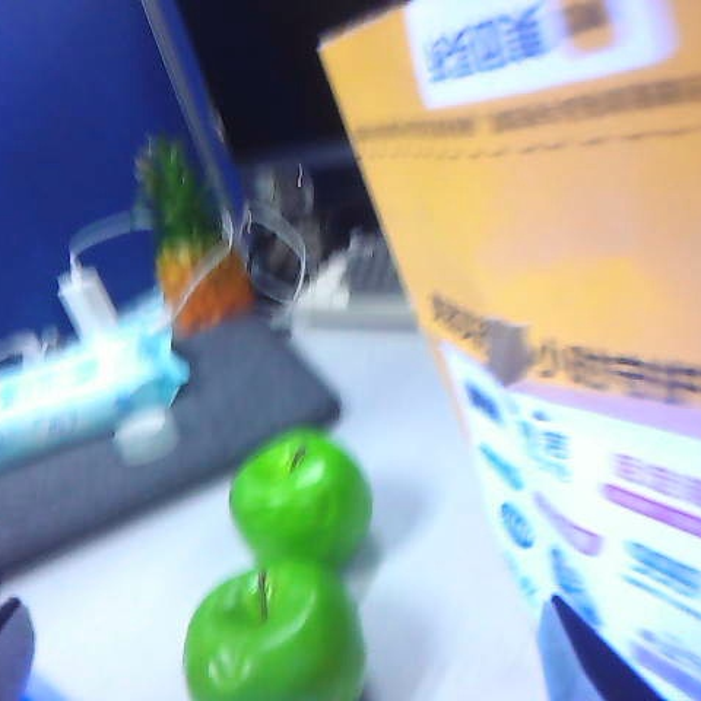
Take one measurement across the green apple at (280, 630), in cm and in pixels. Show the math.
True span ≈ 7.4 cm
Edge pixels: (189, 630), (359, 630)
Span in pixels = 359 - 189 = 170 px
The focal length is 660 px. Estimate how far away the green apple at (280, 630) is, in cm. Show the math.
Depth = focal length × true span / span in pixels = 660 × 7.4 / 170 = 28.7 cm
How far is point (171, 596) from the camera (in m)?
0.41
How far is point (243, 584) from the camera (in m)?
0.30
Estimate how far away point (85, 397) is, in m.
0.57
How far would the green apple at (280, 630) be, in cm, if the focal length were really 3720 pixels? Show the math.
Depth = focal length × true span / span in pixels = 3720 × 7.4 / 170 = 161.9 cm
